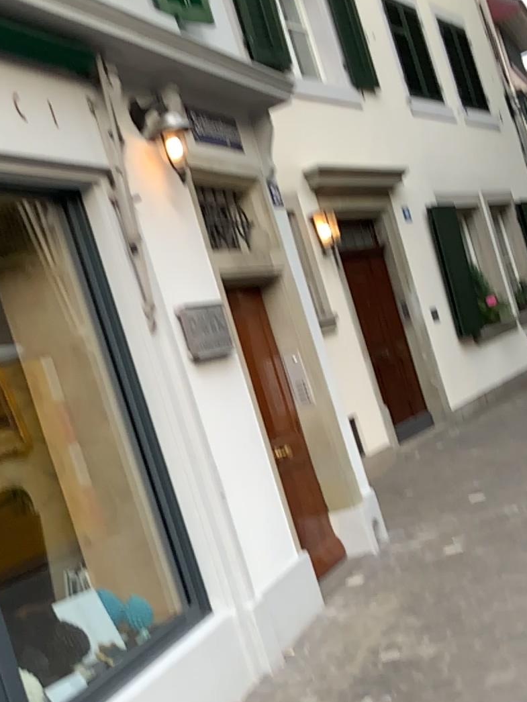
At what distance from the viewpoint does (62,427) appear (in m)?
4.88

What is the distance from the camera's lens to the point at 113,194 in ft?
15.8

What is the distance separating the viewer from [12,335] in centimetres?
492

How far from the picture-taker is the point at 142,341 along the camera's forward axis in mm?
4849

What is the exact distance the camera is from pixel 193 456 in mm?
4887

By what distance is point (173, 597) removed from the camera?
15.8 feet
